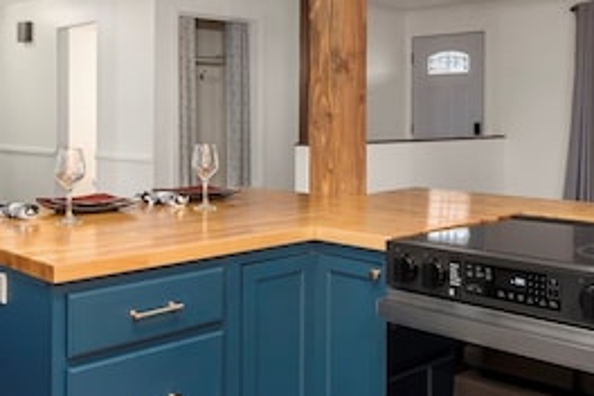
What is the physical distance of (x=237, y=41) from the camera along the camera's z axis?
6.79m

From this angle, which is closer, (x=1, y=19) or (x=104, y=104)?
(x=104, y=104)

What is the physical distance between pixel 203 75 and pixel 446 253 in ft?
17.5

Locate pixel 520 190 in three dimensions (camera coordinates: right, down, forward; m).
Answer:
(2.15, -0.08, 7.08)

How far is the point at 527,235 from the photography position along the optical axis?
2.01 m

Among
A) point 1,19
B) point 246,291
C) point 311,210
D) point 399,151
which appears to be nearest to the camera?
point 246,291

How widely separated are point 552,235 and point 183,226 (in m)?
1.03

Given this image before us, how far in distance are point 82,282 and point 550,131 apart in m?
5.84

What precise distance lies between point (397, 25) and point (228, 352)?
6.49 meters

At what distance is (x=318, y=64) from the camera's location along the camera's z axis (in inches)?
123

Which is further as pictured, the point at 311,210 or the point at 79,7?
the point at 79,7

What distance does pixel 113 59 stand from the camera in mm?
6410

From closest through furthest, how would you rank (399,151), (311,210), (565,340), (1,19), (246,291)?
(565,340), (246,291), (311,210), (399,151), (1,19)

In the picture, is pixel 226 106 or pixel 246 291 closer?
pixel 246 291

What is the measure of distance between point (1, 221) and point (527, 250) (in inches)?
56.8

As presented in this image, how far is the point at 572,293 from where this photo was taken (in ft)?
5.15

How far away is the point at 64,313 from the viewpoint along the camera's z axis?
68.7 inches

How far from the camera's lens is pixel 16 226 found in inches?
85.0

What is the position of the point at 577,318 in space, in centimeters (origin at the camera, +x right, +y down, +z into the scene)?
(59, 25, 157)

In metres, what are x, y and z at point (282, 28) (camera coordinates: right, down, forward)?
(-0.12, -1.57, 6.89)

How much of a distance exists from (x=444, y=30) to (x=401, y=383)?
6278mm

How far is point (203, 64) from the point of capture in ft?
22.5

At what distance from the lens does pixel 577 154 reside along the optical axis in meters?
6.34
